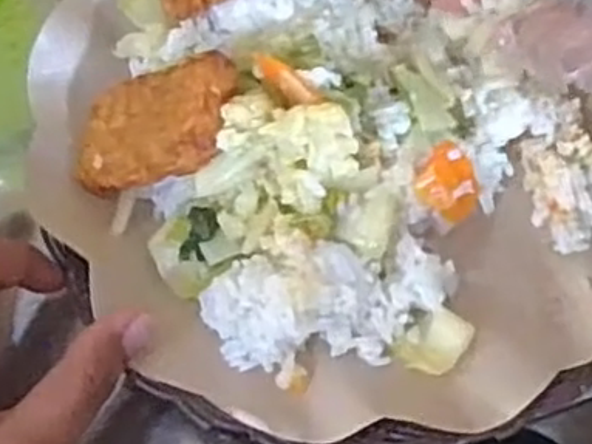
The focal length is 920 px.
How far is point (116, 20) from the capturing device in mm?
340

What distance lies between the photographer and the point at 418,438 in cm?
28.6

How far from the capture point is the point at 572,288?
30.7 cm

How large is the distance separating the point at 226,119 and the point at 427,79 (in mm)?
78

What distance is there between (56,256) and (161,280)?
0.118ft

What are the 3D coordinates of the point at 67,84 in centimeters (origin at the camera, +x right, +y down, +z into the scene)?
(-8.3, -5.0, 32.9)

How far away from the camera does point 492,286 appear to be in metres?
0.314

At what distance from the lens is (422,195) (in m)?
0.296

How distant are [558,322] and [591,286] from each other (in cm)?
1.7

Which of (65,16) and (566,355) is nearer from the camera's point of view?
(566,355)

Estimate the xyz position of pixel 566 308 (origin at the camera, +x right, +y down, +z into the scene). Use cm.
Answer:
(8.7, 2.8, 30.4)

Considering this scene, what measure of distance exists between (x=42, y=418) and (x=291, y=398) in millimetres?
77

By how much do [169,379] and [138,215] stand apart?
2.30 inches

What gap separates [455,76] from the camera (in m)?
0.329

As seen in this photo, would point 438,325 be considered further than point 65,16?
No

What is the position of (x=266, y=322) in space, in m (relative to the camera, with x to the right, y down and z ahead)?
(-0.009, 0.031, 0.288)

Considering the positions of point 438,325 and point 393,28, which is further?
point 393,28

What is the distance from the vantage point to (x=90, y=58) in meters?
0.334

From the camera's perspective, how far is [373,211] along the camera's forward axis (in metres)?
0.290

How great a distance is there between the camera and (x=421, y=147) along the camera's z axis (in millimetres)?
299

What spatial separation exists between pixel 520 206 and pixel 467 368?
0.065 m
